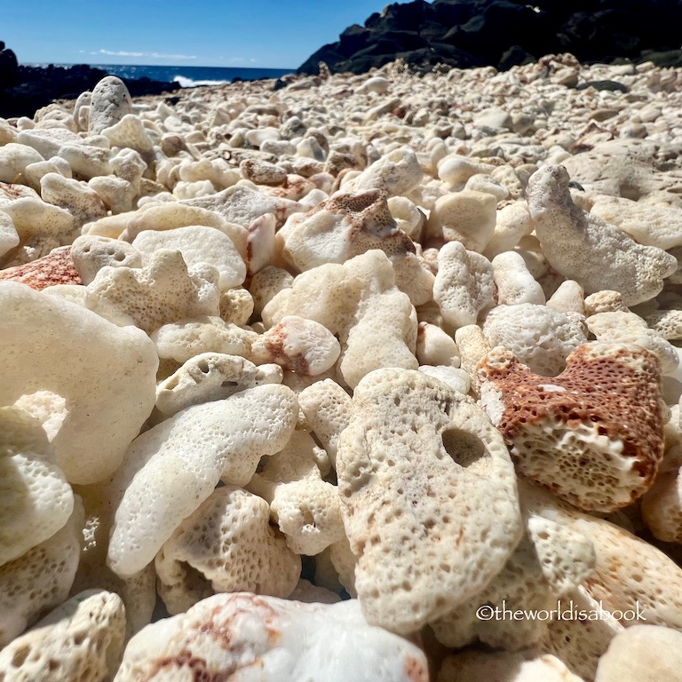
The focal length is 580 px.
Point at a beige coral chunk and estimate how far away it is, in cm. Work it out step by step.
Location: (423, 498)
Opposite edges: (411, 371), (433, 618)
Apparent span = √((433 - 411)² + (618 - 371)²) = 248 px
Physical span ≈ 5.0 cm
Distance from the camera = focal length × physical span / apparent span = 580 × 5.0 / 248 = 11.7 cm
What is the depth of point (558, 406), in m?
0.130
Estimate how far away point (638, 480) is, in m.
0.122
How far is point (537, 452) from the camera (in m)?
0.132
